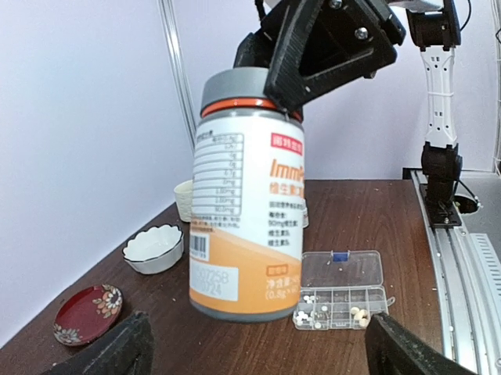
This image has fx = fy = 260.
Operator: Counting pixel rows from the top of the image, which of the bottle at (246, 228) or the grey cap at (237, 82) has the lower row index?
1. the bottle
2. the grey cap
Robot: 2.
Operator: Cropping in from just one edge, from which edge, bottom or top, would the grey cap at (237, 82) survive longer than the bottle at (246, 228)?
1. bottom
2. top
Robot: 1.
